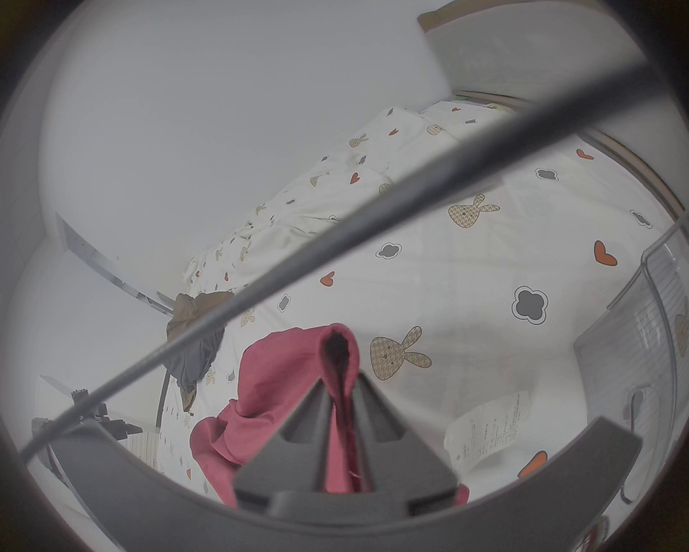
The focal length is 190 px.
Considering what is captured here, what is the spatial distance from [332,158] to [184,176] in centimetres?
86.4

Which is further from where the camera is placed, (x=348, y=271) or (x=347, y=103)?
(x=347, y=103)

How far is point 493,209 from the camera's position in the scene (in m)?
0.25

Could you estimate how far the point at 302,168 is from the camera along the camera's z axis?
831mm

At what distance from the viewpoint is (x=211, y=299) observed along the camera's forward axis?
2.114ft

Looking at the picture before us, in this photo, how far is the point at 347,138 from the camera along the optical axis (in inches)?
28.76

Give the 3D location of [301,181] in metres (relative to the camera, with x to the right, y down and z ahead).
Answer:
(-0.181, -0.395, 0.719)

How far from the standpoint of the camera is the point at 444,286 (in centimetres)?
24.2

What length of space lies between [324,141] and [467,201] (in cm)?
73.7

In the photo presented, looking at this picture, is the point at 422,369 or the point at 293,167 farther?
the point at 293,167

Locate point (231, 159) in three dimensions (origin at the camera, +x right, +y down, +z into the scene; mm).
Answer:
(-570, -586, 754)

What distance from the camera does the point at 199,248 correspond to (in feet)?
3.82

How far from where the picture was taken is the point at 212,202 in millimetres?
918

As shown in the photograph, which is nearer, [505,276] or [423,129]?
[505,276]

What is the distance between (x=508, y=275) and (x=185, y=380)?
899mm

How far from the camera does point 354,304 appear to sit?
0.32 m

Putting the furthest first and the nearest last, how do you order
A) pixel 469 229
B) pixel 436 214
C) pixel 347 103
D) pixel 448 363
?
pixel 347 103, pixel 436 214, pixel 469 229, pixel 448 363

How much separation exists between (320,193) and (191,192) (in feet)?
2.96

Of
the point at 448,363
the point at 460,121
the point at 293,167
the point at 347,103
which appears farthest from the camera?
the point at 293,167

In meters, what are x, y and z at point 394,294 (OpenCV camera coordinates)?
(0.078, 0.029, 0.282)

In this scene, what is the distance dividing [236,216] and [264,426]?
1.12 meters

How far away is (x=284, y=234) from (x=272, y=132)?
23.52 inches

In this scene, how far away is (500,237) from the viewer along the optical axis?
222mm
